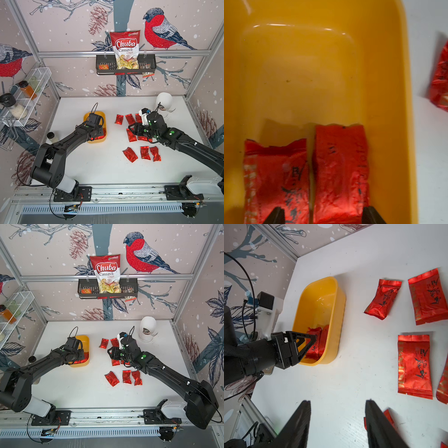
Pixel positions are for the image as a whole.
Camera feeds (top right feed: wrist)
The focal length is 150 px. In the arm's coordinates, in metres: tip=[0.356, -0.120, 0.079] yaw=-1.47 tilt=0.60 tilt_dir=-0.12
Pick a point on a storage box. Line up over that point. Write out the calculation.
Storage box: at (298, 76)
Where the gripper would land: (318, 192)
Error right in the picture ≈ -0.020 m
Error up in the picture ≈ 0.110 m
Picture right, in the arm's axes = (cos(yaw), sin(yaw)) = (cos(-1.47), sin(-1.47)) = (0.101, -0.995)
Picture up, in the arm's axes = (-sin(yaw), cos(yaw)) = (0.995, 0.101)
Move = error right × picture right + error up × picture up = -0.020 × (0.101, -0.995) + 0.110 × (0.995, 0.101) = (0.107, 0.031) m
Goal = tip + move = (0.356, -0.120) + (0.107, 0.031) = (0.463, -0.089) m
Length of the move = √(0.107² + 0.031²) = 0.111 m
Lined up already (within 0.02 m)? 0.111 ≥ 0.02, so no
